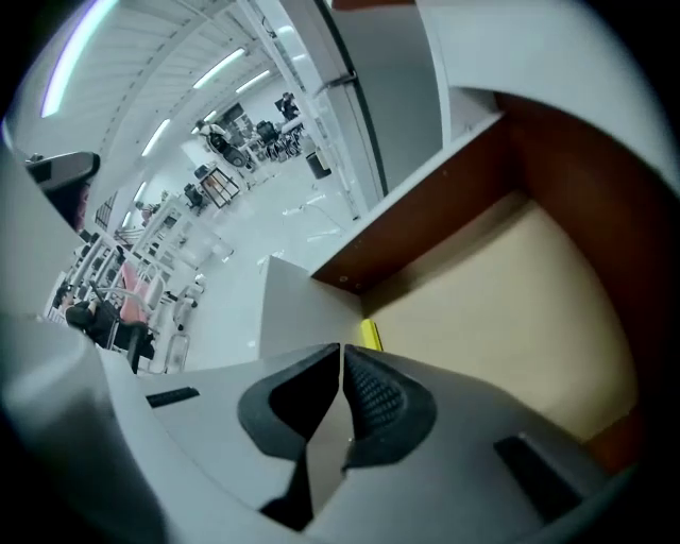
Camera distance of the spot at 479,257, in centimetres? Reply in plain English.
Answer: The spot at 479,257 is at a depth of 14.8 centimetres.
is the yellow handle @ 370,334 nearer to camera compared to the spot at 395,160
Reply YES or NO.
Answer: YES
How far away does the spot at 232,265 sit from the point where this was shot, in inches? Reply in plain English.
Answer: The depth of the spot at 232,265 is 53.2 inches.
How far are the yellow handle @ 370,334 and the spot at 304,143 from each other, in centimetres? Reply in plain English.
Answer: The 3D distance between the yellow handle @ 370,334 and the spot at 304,143 comes to 293.5 centimetres.
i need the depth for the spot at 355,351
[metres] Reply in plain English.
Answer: Relative to the camera, the spot at 355,351 sits at a depth of 0.096 metres.
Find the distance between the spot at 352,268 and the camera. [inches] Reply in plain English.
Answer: From the viewpoint of this photo, the spot at 352,268 is 7.8 inches away.
